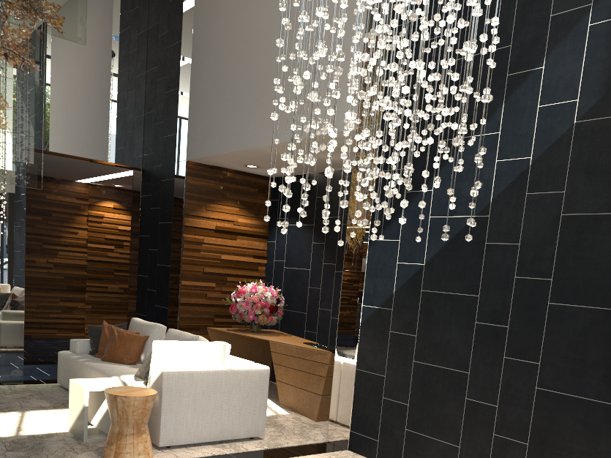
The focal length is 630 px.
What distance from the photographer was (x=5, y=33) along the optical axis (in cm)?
759

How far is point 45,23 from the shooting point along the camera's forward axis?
309 inches

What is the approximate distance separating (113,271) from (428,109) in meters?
9.39

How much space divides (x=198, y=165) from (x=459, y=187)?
445 centimetres

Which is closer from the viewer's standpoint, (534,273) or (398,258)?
(534,273)

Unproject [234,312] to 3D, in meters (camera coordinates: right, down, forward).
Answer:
(-0.90, 1.03, 7.97)

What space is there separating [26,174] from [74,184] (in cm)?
424

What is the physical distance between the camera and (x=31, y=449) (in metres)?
4.65

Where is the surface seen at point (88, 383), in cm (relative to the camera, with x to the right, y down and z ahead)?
(-181, 127, 514)

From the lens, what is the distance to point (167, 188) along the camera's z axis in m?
8.74

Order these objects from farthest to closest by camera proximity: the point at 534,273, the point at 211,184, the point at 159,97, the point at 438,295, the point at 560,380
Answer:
the point at 159,97 > the point at 211,184 > the point at 438,295 > the point at 534,273 > the point at 560,380

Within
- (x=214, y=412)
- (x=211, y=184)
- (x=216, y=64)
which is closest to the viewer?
(x=214, y=412)

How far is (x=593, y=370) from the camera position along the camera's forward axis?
373 centimetres

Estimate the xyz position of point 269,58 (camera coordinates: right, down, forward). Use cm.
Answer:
(-36, -167, 701)

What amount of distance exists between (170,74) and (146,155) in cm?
115

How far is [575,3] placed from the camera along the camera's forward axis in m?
4.27

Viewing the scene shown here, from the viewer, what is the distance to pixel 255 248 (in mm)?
8922

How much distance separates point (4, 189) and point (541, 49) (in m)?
6.62

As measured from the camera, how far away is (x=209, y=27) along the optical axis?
812 centimetres

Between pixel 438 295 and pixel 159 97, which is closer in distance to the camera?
pixel 438 295

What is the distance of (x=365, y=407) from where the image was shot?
525 cm

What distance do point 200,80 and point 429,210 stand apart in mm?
4220
